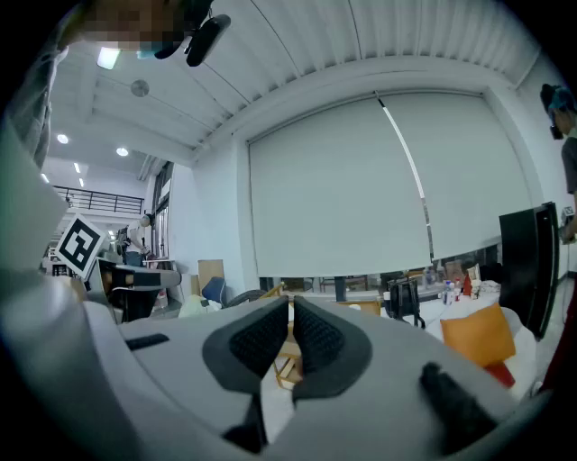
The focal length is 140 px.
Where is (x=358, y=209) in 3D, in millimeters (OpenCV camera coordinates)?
(597, -188, 1134)

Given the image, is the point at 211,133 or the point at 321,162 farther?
the point at 211,133

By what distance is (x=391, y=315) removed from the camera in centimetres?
86.0

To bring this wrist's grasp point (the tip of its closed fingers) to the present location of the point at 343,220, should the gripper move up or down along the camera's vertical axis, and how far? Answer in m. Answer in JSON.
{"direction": "up", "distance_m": 0.147}

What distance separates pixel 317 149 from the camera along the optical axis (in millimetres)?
1318

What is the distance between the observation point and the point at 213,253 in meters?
1.661

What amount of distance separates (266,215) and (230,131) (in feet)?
4.591

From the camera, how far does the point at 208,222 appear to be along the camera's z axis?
5.687 ft

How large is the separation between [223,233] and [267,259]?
64.1 centimetres

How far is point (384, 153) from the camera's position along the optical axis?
103.1 cm

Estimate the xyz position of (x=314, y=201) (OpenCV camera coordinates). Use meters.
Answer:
(0.226, -0.288, 1.313)

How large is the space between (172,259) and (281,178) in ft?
9.506

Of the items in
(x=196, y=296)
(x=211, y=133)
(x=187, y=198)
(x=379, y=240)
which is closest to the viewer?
(x=379, y=240)

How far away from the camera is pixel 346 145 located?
118.8cm

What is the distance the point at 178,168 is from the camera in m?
2.523

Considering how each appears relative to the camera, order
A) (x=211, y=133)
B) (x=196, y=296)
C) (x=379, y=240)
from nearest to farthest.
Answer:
(x=379, y=240), (x=196, y=296), (x=211, y=133)

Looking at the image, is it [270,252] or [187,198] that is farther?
[187,198]

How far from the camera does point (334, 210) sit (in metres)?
1.226

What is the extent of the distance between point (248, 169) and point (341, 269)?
1660mm

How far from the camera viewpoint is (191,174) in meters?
2.134

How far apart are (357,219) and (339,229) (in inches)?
7.23

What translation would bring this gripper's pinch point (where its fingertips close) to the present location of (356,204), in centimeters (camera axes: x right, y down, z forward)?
(59.2, -28.3, 103.4)

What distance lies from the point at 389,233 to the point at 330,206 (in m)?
0.574

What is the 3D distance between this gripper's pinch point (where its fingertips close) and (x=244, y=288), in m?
1.491

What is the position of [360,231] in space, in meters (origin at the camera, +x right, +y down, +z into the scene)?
(0.604, 0.012, 1.119)

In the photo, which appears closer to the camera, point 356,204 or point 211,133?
point 356,204

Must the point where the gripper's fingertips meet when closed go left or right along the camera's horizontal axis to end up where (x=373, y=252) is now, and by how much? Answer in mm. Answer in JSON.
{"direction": "right", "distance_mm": 715}
